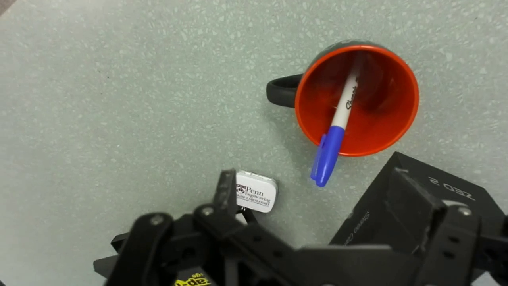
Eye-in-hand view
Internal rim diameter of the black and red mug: 8 centimetres
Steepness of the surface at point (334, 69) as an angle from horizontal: 7 degrees
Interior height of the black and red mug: 9 centimetres
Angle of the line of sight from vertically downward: 30 degrees
